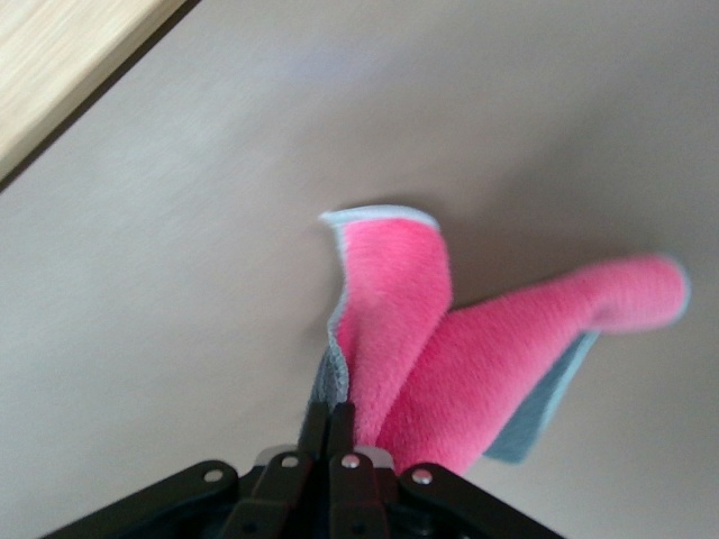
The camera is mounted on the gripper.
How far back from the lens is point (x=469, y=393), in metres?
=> 0.171 metres
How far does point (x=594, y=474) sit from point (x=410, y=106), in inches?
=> 8.9 inches
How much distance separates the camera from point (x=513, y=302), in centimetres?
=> 19.1 centimetres
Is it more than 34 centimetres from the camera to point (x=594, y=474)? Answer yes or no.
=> No
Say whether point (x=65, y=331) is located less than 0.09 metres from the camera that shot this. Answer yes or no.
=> No
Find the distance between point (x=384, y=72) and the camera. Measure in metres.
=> 0.178 metres
